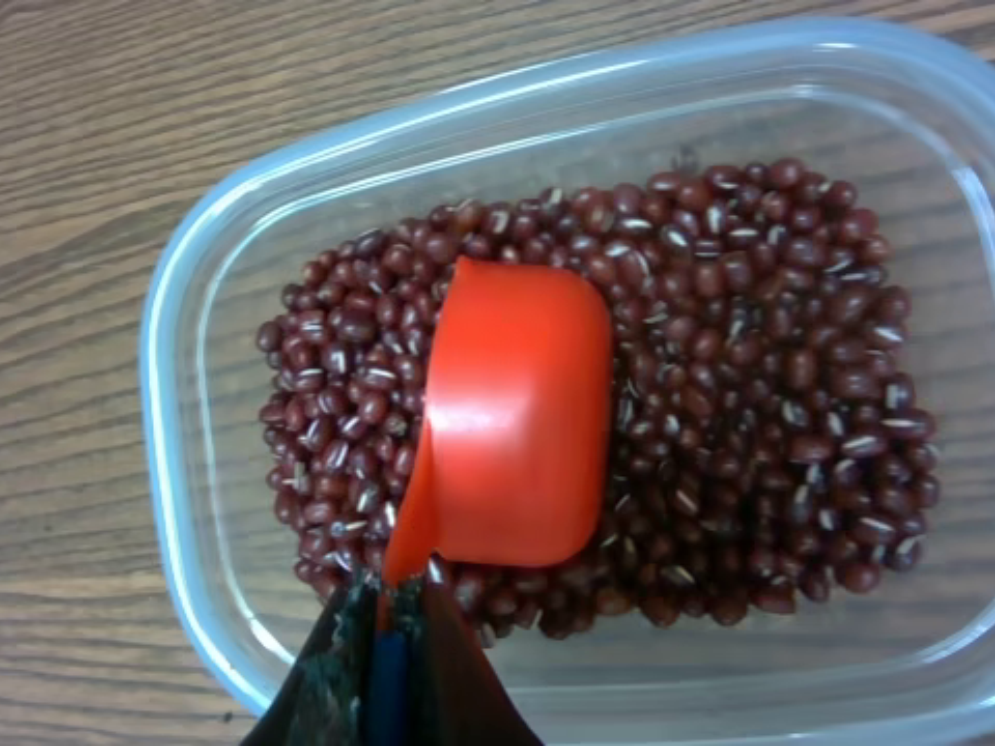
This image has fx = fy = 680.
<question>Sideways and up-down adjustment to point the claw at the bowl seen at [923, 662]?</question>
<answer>right 0.122 m / down 0.058 m</answer>
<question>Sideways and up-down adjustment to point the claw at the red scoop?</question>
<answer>right 0.024 m / up 0.020 m</answer>
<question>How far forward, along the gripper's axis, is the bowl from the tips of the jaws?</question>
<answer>0.044 m</answer>
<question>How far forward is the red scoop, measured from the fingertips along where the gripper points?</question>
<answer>0.038 m</answer>
